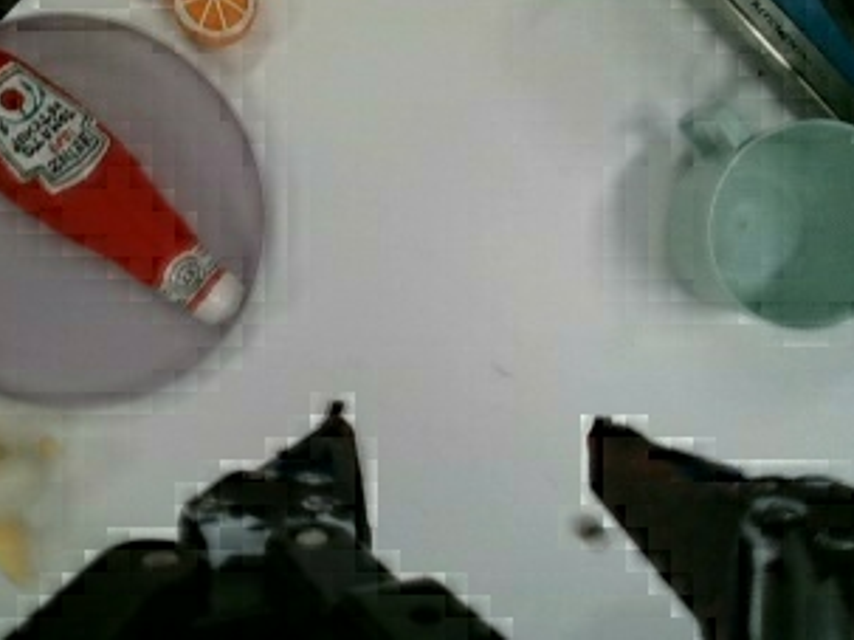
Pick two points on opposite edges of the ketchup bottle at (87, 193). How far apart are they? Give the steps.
Real size ≈ 6.2 cm
Opposite edges: (58, 227), (126, 148)
Apparent size = √((126 − 58)² + (227 − 148)²) = 104 px
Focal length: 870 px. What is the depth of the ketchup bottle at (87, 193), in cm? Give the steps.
Depth = focal length × real size ÷ apparent size = 870 × 6.2 ÷ 104 = 51.9 cm
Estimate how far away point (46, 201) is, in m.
0.509
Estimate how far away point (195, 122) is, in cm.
55.0
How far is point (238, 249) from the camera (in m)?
0.552
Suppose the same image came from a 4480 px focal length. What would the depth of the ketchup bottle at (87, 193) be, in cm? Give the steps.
Depth = focal length × real size ÷ apparent size = 4480 × 6.2 ÷ 104 = 267.1 cm
